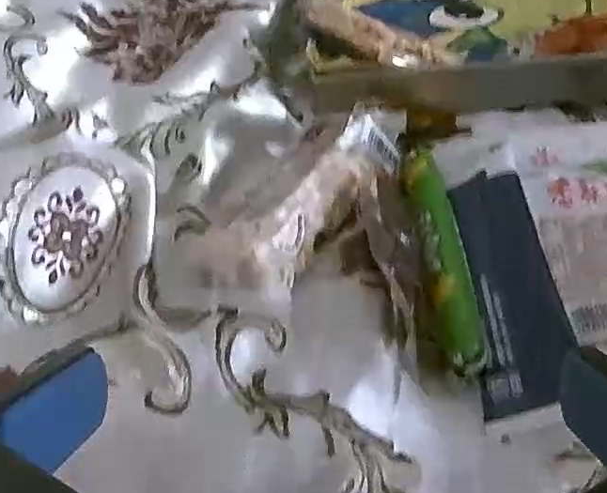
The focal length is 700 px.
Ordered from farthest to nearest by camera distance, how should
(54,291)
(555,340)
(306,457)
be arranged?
1. (54,291)
2. (555,340)
3. (306,457)

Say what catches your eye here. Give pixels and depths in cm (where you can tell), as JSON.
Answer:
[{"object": "grey tray", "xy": [569, 82], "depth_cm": 40.5}, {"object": "green stick pack", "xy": [443, 261], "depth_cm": 30.2}, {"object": "dark blue pack", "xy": [504, 278], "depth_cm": 30.1}, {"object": "clear snack pack", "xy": [373, 38]}]

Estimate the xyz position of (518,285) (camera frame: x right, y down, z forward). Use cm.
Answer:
(9.3, 1.8, 29.8)

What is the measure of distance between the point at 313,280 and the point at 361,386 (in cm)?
6.0

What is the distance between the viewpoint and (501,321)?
0.943ft

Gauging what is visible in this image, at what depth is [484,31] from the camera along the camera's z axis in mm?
495

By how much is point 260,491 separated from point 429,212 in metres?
0.160

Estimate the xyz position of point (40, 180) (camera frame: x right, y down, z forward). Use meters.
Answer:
(-0.123, -0.029, 0.312)

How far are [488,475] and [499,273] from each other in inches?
3.94

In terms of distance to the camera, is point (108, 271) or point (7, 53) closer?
point (108, 271)

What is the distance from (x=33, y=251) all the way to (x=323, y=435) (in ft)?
0.519

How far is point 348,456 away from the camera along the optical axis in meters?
0.230

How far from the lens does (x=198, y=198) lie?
1.118 feet

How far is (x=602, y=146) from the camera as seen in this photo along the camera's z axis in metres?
0.359

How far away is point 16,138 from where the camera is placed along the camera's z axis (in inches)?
15.24

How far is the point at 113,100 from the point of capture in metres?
0.409

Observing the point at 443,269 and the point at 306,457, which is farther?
the point at 443,269

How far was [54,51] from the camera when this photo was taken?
45.7 centimetres
